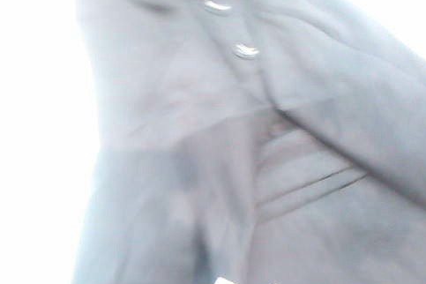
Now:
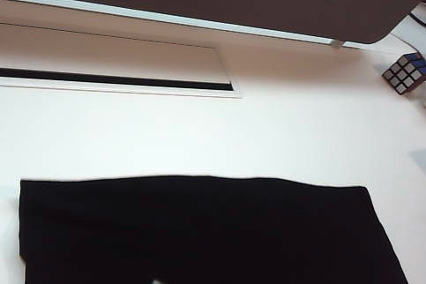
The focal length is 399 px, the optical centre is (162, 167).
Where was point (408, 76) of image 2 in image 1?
out of view
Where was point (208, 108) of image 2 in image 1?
out of view
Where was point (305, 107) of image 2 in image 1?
out of view
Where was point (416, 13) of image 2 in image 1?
out of view
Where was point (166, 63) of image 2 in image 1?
out of view
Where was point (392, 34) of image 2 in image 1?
out of view
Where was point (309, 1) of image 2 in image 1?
out of view
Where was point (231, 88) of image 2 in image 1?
out of view
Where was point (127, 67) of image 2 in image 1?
out of view
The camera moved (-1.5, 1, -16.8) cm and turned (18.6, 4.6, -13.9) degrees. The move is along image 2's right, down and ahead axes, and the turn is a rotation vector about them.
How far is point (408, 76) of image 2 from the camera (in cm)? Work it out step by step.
Match in image 1: out of view, so can't triangulate
Depth by eye ≈ 79.7 cm
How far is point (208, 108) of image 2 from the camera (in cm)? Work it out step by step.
Match in image 1: out of view, so can't triangulate
Depth by eye ≈ 58.2 cm
